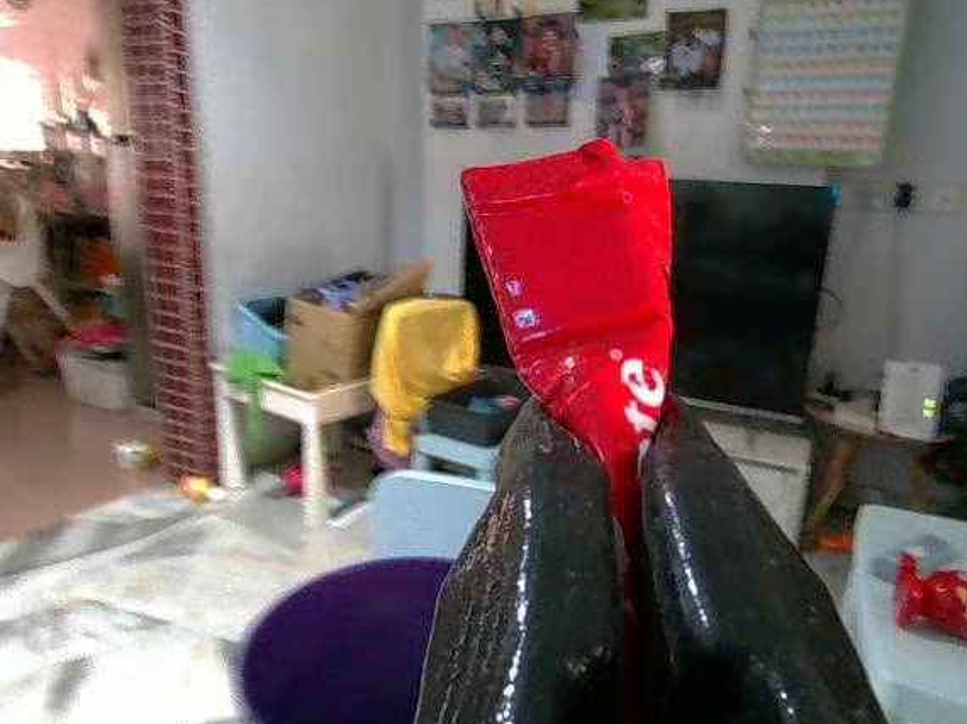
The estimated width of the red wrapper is 23 mm.
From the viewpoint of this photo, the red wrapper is 94 mm away.
